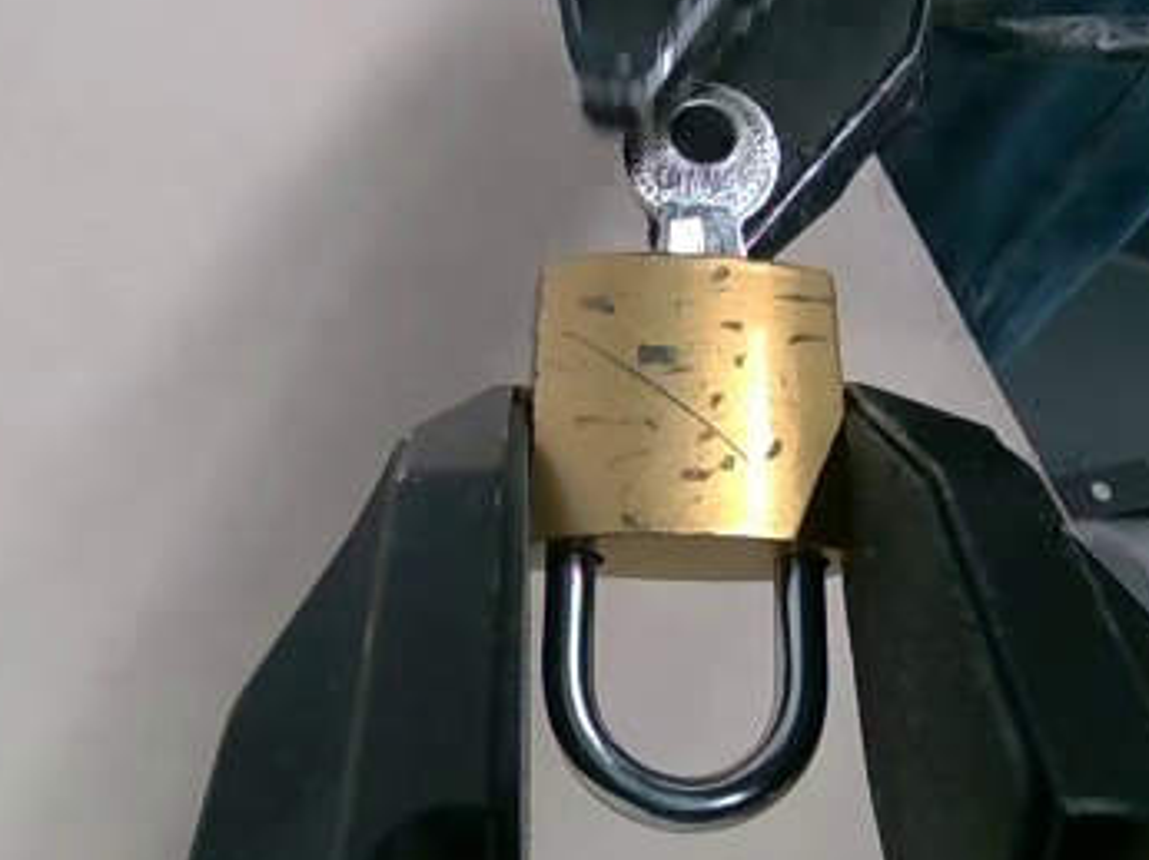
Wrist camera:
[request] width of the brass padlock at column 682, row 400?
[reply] 2.3 cm.
